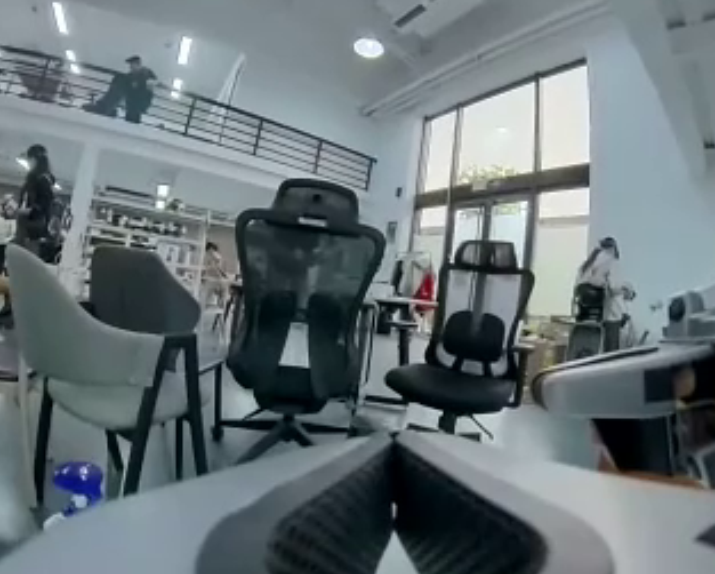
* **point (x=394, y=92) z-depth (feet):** 19.3
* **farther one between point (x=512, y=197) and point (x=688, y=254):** point (x=512, y=197)
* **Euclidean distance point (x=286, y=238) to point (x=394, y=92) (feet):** 19.4
